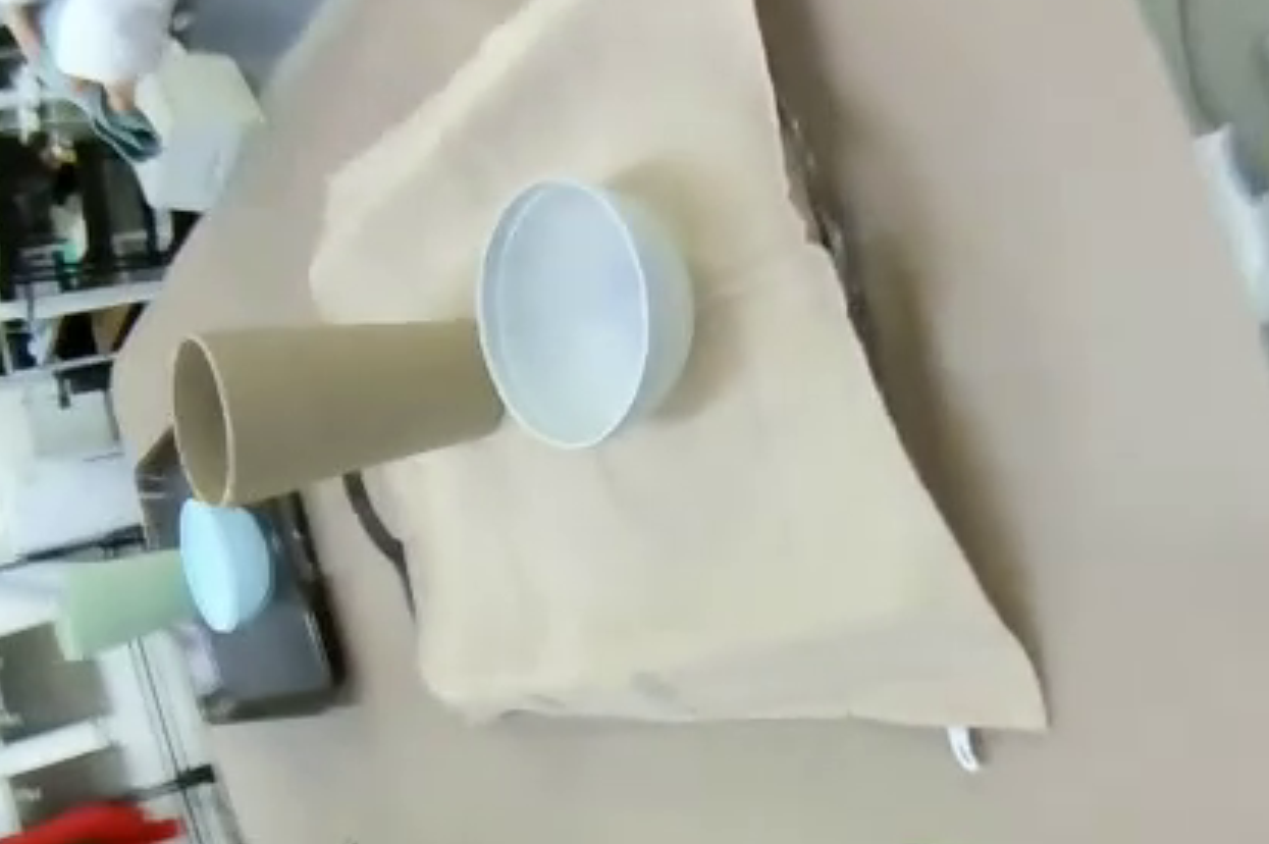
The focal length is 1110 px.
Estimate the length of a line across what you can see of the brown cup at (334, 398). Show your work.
Actual size ≈ 7.3 cm
Opposite edges: (324, 324), (345, 472)
Apparent size = √((345 - 324)² + (472 - 324)²) = 149 px
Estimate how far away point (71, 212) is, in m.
2.908
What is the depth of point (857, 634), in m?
0.414
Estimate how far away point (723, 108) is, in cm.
41.4
